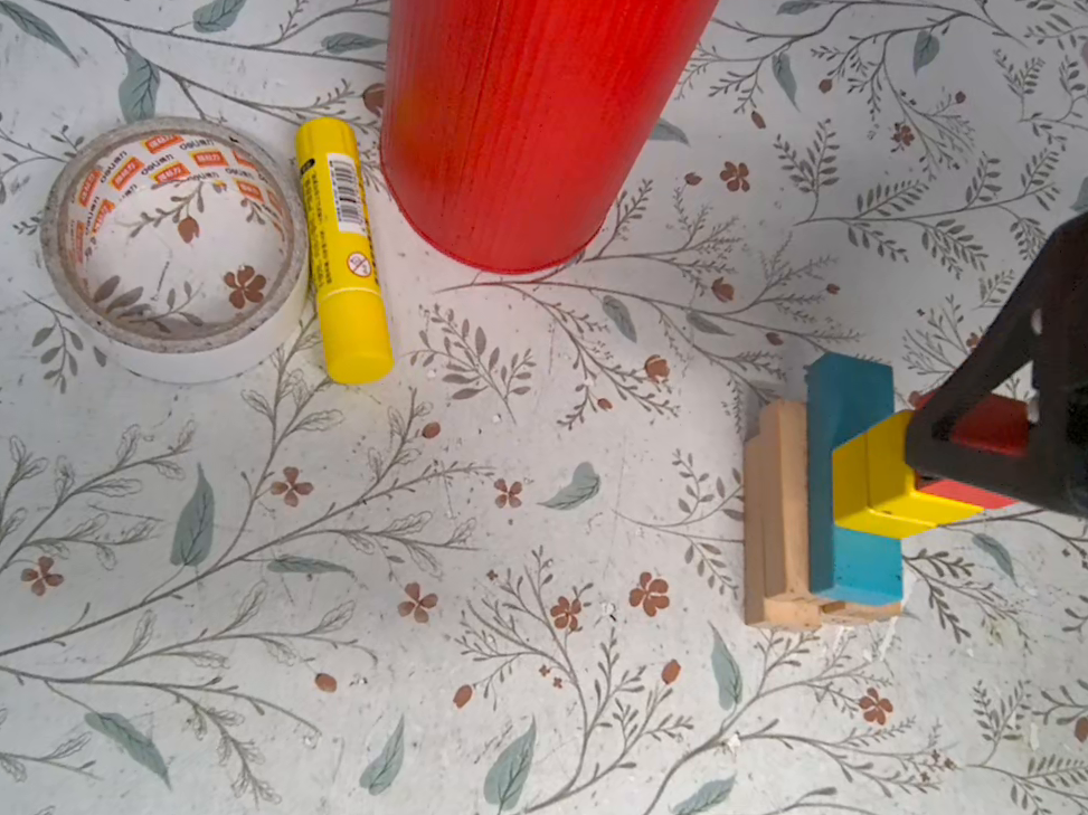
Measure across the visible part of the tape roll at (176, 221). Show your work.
Physical size ≈ 9.5 cm
Opposite edges: (153, 120), (200, 382)
Size in the image = √((200 - 153)² + (382 - 120)²) = 266 px
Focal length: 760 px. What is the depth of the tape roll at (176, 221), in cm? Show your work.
Depth = focal length × physical size / size in the image = 760 × 9.5 / 266 = 27.1 cm
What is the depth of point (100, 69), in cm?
31.0
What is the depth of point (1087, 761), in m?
0.327
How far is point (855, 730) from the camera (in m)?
0.308
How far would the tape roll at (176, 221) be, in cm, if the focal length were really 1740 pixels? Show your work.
Depth = focal length × physical size / size in the image = 1740 × 9.5 / 266 = 62.1 cm
